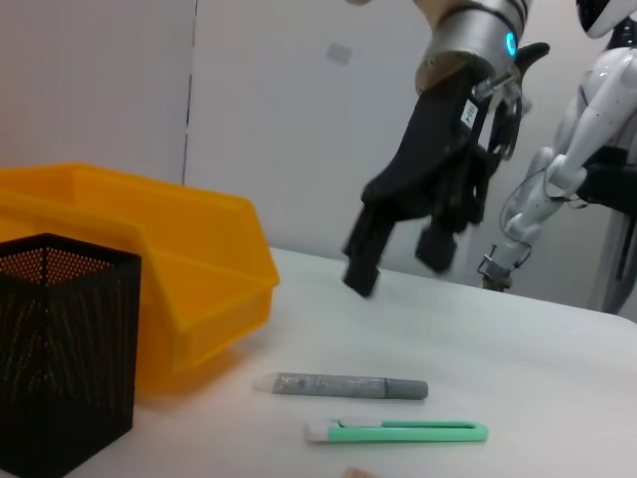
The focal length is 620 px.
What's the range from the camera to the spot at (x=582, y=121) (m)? 1.779 m
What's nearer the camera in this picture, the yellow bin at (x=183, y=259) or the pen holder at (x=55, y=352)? The pen holder
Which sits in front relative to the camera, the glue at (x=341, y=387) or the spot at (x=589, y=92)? The glue at (x=341, y=387)
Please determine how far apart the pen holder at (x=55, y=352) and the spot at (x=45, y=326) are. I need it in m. 0.016 m
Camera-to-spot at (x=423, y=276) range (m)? 0.836 m
